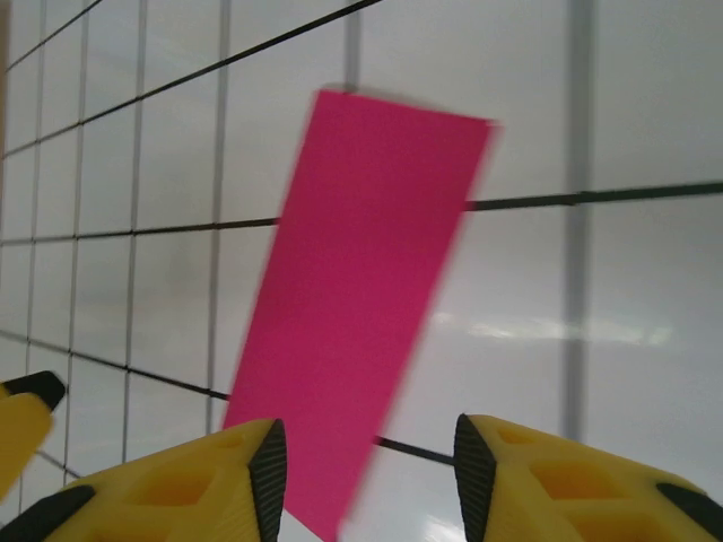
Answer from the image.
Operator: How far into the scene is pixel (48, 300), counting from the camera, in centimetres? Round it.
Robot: Approx. 42 centimetres
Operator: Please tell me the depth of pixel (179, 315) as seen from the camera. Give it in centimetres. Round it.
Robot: Approx. 29 centimetres
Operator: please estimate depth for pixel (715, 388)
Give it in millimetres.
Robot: Approx. 128 millimetres
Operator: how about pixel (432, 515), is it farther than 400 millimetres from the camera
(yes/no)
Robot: No
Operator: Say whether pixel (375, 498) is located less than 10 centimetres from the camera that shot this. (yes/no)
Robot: No
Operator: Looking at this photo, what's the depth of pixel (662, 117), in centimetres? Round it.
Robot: Approx. 14 centimetres
